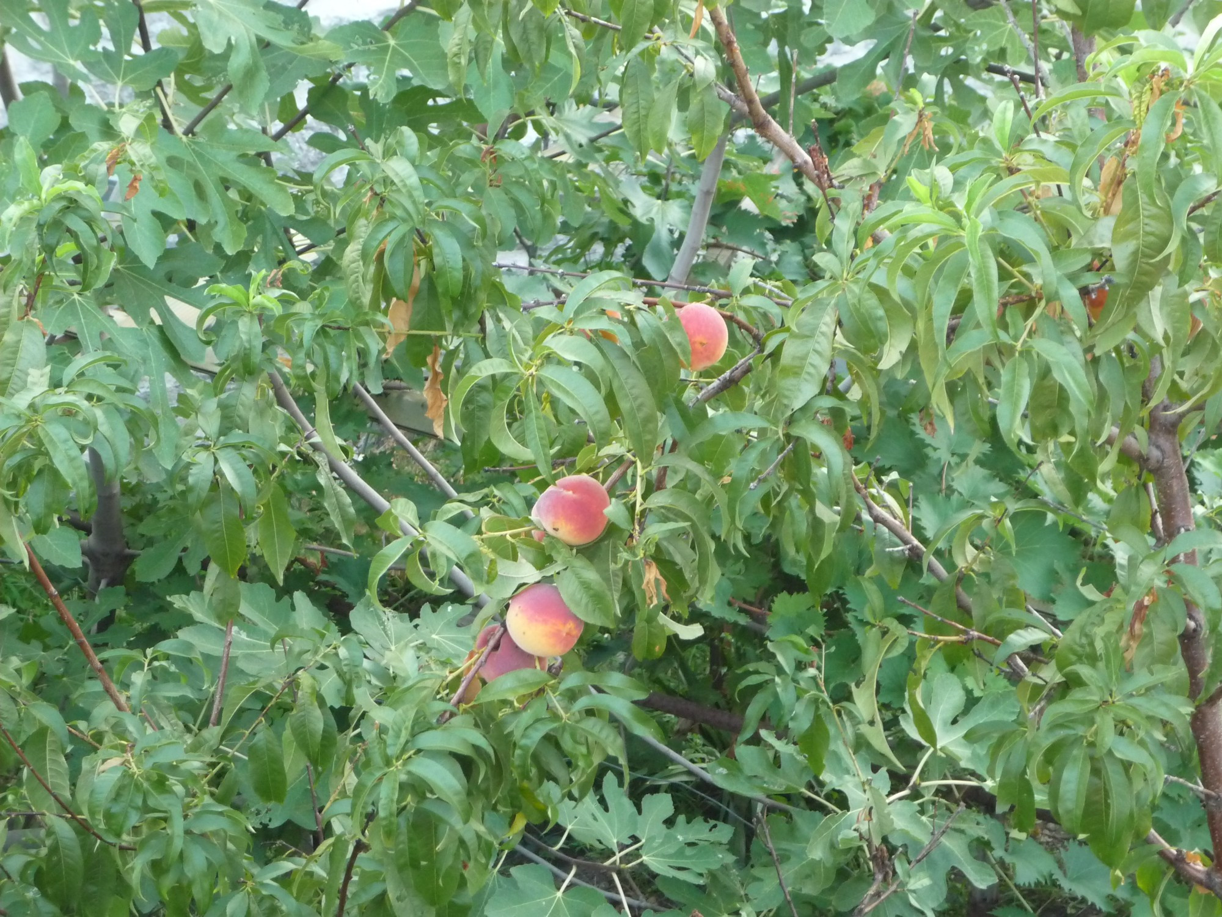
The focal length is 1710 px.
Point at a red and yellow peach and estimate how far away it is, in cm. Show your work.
Location: (497, 660)
Edges: (458, 698), (520, 648)
Span in pixels = √((520 - 458)² + (698 - 648)²) = 80 px
True span ≈ 6.7 cm
Distance from the camera = focal length × true span / span in pixels = 1710 × 6.7 / 80 = 143.2 cm
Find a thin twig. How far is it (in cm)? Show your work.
Location: (629, 279)
Edges: (492, 264), (732, 293)
Span in pixels = √((732 - 492)² + (293 - 264)²) = 242 px
True span ≈ 22.2 cm
Distance from the camera = focal length × true span / span in pixels = 1710 × 22.2 / 242 = 156.9 cm
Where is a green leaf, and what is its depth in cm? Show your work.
Location: (1139, 243)
Edges: (1129, 307), (1147, 192)
Span in pixels = √((1147 - 1129)² + (307 - 192)²) = 116 px
True span ≈ 8.5 cm
Distance from the camera = focal length × true span / span in pixels = 1710 × 8.5 / 116 = 125.3 cm
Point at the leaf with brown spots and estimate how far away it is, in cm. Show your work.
Location: (435, 394)
Edges: (434, 343), (437, 435)
Span in pixels = √((437 - 434)² + (435 - 343)²) = 92 px
True span ≈ 8.8 cm
Distance from the camera = focal length × true span / span in pixels = 1710 × 8.8 / 92 = 163.6 cm
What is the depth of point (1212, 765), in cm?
163.9
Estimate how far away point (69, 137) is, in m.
2.048
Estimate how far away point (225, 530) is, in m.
1.624
